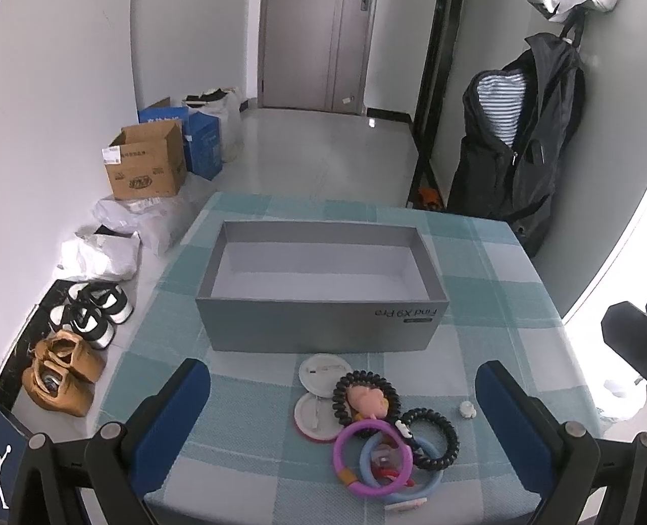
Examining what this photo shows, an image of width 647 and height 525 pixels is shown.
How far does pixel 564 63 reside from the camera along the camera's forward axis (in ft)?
0.99

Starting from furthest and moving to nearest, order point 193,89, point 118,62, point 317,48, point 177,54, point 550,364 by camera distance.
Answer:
point 317,48, point 193,89, point 177,54, point 118,62, point 550,364

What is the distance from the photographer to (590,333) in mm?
364

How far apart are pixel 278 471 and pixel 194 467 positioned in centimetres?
5.8

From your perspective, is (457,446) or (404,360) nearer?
(457,446)

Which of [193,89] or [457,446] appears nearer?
[457,446]

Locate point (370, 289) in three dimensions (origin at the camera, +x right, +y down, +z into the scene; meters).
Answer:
(0.045, 0.026, 0.296)

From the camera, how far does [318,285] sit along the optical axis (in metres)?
0.30

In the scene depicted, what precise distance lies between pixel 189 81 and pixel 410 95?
5.195ft

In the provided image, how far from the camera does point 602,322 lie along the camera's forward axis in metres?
0.08

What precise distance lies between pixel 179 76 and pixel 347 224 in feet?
4.97

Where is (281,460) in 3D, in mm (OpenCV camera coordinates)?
(-29, 130, 174)

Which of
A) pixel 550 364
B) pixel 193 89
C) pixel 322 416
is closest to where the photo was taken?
pixel 322 416

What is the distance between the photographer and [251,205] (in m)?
0.40

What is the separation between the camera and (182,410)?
8.0cm

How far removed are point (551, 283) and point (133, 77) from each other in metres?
1.44

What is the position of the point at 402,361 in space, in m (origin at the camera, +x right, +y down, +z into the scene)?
(0.064, 0.081, 0.239)

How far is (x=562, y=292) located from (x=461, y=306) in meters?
0.28

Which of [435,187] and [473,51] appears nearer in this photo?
[473,51]

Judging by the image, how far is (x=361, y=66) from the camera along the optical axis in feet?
6.55

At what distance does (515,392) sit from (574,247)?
1.546 feet

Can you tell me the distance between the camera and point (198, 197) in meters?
1.05

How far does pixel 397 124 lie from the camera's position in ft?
7.20
